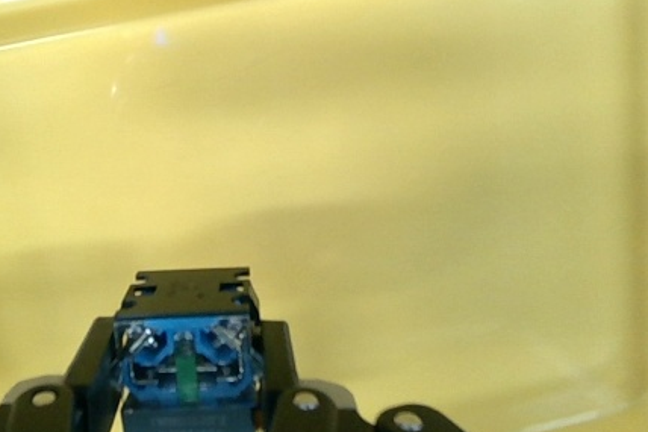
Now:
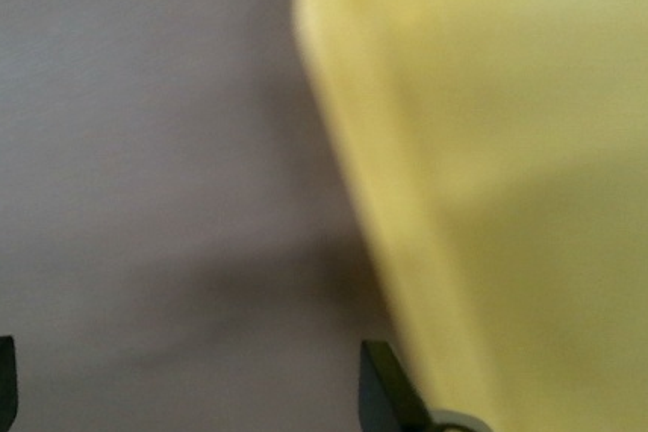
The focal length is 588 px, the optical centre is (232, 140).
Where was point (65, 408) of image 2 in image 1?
out of view
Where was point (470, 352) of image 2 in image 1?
out of view
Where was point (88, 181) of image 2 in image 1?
out of view
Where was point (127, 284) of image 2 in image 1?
out of view
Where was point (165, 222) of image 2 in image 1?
out of view
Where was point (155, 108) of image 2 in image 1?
out of view
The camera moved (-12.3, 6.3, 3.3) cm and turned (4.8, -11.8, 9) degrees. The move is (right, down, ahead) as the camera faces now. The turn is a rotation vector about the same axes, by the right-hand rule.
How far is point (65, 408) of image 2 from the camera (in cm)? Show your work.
In image 1: out of view, so can't triangulate
Depth by eye ≈ 23.2 cm
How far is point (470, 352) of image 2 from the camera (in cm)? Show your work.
In image 1: out of view, so can't triangulate
Depth by eye ≈ 18.6 cm
